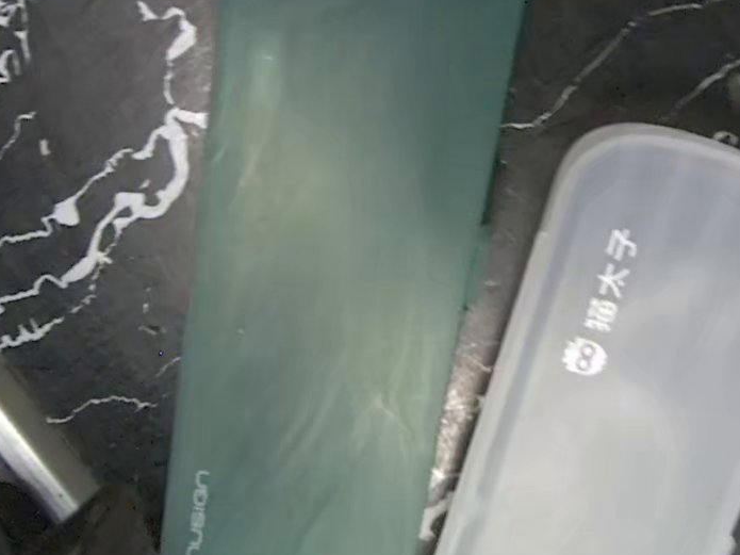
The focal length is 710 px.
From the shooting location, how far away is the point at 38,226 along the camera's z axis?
221 mm

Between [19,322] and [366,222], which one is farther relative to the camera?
[19,322]

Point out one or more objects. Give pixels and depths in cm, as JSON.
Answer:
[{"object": "green case", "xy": [360, 180], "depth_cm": 17.3}, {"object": "round-ended frosted case", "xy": [610, 436], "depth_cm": 19.3}]

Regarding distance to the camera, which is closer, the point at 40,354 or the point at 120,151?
the point at 120,151

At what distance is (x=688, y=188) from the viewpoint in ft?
0.54

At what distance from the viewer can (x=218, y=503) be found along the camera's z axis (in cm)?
21.0

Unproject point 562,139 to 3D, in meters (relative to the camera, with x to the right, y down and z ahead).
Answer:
(0.052, -0.035, 0.184)

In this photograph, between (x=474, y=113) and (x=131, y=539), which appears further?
(x=474, y=113)

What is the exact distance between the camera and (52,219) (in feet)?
0.72

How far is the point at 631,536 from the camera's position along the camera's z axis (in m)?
0.20

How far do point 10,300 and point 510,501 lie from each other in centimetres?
15.2

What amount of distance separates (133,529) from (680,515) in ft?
0.49

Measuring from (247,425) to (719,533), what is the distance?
0.424 feet

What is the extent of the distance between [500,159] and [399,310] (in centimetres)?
4.6

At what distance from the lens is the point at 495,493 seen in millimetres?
210

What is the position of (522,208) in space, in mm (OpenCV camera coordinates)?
(42, -18, 194)

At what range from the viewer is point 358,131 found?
0.17 meters

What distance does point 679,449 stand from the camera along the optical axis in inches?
7.46
